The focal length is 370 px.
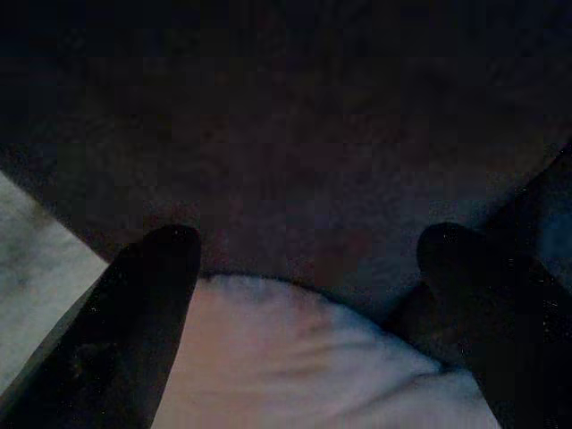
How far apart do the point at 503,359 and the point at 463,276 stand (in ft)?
0.064

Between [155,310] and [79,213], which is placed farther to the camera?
[79,213]

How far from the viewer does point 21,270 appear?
503 millimetres

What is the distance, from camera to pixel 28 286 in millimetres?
492

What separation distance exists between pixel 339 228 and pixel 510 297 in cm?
9.9

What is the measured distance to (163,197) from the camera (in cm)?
15.7

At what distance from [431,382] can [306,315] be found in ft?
0.248

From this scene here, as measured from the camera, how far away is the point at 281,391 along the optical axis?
0.177 meters

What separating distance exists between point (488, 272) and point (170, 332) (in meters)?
0.069

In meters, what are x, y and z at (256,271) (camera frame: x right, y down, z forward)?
(-0.018, 0.031, 0.197)

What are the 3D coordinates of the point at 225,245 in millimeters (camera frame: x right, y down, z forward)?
(-32, 16, 182)

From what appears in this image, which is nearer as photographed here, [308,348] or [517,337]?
[517,337]

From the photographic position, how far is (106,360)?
57 mm

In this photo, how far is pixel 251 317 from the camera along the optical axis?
0.590 feet

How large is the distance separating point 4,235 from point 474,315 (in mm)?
638

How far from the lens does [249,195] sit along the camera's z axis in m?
0.152

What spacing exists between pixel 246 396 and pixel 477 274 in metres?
0.140

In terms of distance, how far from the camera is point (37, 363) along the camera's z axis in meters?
0.056

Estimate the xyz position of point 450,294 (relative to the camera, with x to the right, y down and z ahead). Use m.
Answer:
(0.039, 0.019, 0.087)

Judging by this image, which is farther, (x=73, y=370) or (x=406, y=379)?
(x=406, y=379)

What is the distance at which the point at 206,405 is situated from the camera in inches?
7.07

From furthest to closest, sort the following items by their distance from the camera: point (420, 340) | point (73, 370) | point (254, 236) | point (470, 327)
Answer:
point (420, 340) → point (254, 236) → point (470, 327) → point (73, 370)

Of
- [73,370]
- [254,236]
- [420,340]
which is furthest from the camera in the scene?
[420,340]
